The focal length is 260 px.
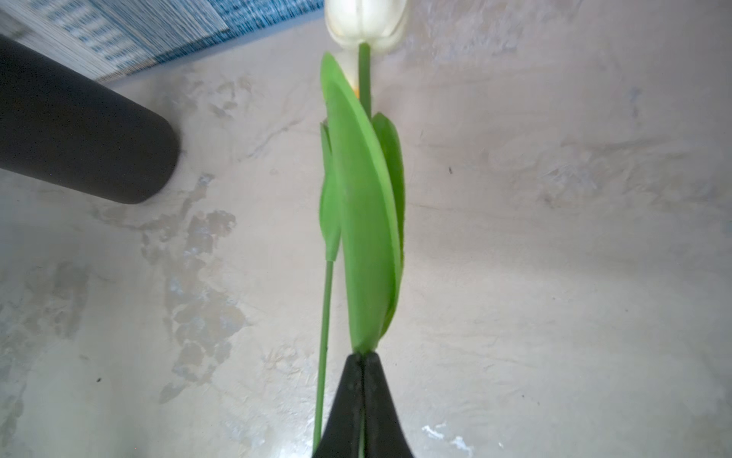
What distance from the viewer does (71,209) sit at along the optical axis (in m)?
0.334

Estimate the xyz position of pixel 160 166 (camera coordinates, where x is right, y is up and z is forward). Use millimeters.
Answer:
(-207, 57, 264)

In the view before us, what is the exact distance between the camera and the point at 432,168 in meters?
0.192

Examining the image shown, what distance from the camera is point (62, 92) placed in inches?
7.79

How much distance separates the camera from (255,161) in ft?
0.815

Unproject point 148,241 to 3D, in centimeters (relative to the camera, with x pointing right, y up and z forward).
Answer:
(-23.0, -1.6, 27.7)

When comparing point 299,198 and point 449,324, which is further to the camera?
point 299,198

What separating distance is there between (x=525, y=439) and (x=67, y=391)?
0.440 m

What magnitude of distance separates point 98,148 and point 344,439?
0.969 feet

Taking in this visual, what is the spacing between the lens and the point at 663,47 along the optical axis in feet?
0.531

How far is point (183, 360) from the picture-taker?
23.7 cm

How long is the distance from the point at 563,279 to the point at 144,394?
14.29 inches

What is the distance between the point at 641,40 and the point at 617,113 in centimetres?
4.9

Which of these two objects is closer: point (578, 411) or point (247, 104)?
point (578, 411)

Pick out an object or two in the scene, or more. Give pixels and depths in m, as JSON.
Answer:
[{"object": "white tulip", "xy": [366, 24], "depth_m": 0.097}]

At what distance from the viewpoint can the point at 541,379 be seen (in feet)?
0.499

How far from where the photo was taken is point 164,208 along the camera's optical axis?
0.278m

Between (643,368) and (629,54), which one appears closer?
(643,368)
